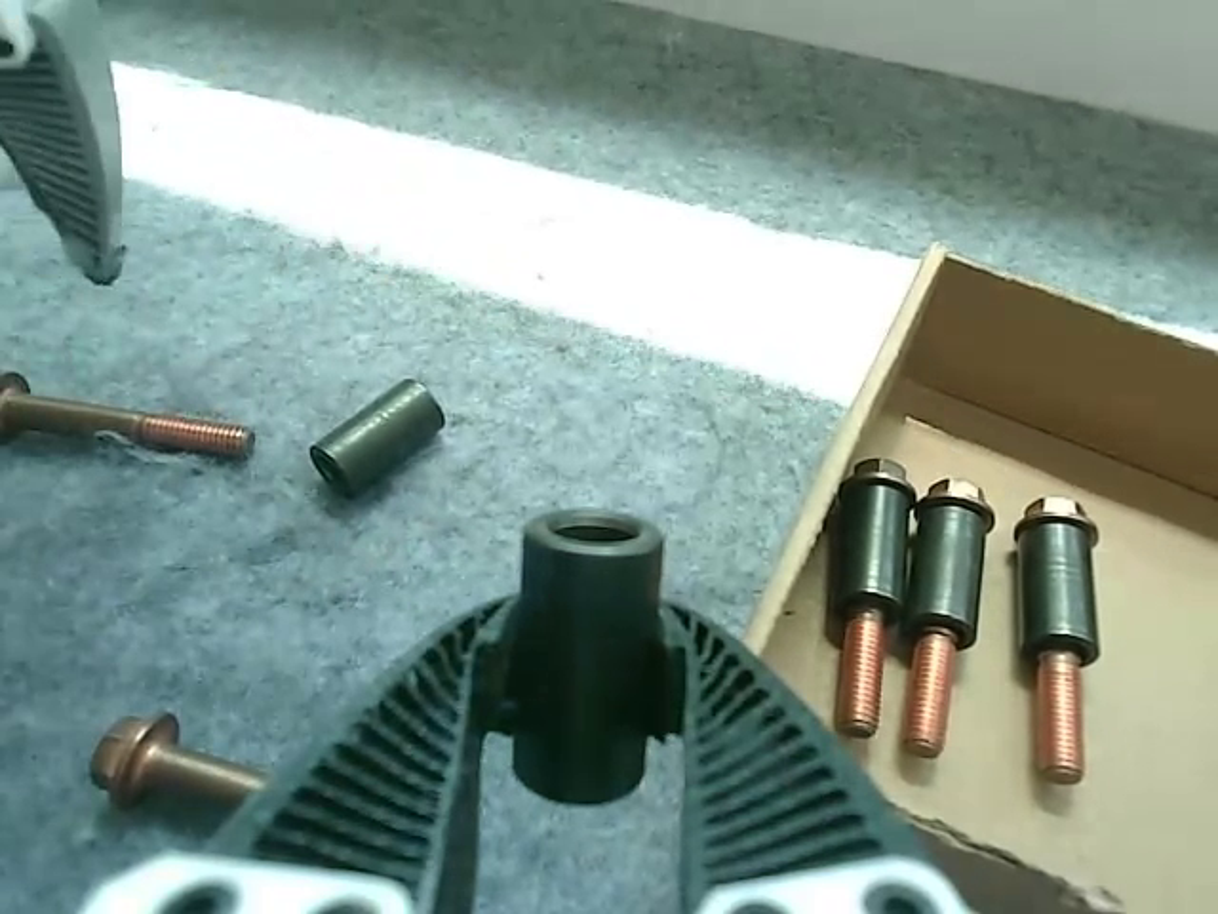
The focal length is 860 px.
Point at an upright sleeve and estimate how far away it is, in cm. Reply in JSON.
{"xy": [590, 572], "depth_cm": 11.2}
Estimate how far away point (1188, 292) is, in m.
0.322
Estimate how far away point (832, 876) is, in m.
0.073
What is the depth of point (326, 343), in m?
0.269
